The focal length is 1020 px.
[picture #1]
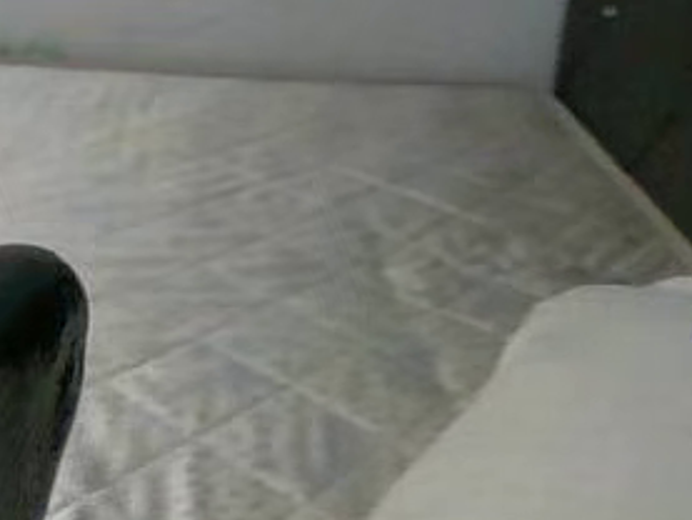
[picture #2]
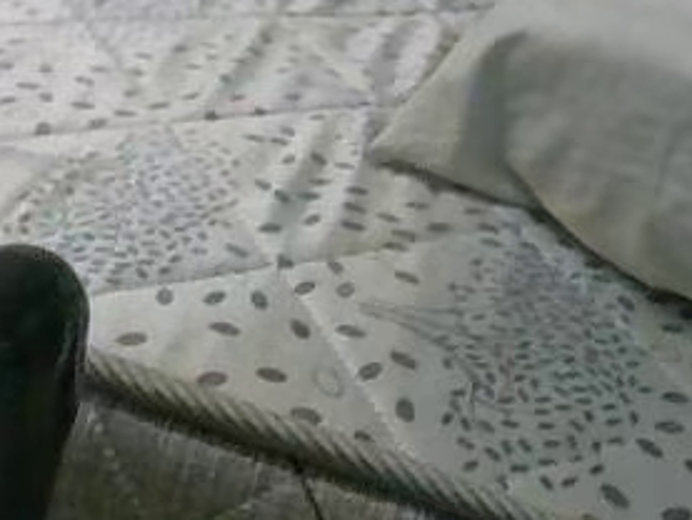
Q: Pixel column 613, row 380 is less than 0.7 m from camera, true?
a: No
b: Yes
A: b
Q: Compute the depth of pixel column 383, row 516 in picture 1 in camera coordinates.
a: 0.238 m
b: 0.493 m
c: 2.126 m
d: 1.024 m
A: b
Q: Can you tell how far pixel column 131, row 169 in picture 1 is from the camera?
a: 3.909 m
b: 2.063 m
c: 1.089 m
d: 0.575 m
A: c
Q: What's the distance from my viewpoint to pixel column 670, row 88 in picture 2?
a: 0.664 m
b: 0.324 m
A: b
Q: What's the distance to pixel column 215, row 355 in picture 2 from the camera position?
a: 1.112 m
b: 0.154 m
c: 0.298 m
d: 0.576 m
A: c
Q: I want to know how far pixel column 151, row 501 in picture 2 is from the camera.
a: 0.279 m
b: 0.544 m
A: a
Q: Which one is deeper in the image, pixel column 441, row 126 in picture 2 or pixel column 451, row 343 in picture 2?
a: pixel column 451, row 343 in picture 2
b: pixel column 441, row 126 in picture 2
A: b
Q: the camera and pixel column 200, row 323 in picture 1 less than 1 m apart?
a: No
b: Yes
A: b
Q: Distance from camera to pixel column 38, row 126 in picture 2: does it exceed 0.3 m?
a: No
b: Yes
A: b
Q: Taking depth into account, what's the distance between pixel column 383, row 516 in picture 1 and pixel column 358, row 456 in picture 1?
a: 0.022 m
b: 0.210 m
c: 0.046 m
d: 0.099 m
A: b
